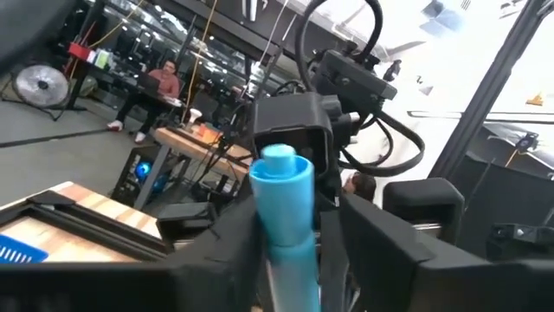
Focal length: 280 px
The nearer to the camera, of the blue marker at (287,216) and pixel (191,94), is the blue marker at (287,216).
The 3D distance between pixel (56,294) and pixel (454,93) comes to 4.14m.
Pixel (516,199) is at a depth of 2.02m.
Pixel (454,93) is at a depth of 3.44m.
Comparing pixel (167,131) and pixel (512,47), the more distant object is pixel (167,131).
